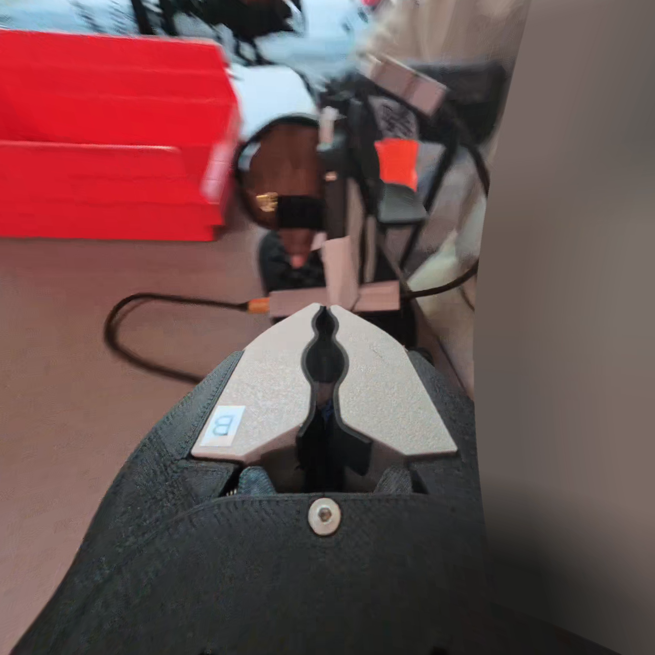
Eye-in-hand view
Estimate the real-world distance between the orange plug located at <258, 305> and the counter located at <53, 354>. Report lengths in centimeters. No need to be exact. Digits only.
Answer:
17
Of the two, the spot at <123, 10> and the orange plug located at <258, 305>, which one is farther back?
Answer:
spot at <123, 10>
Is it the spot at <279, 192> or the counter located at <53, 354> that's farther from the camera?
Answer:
counter located at <53, 354>
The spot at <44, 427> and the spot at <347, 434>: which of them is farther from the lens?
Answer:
spot at <44, 427>
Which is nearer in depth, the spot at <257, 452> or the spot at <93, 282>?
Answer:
spot at <257, 452>
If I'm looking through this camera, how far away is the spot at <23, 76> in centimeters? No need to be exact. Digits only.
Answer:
32
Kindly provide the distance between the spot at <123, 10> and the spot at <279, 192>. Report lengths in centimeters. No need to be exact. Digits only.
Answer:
354
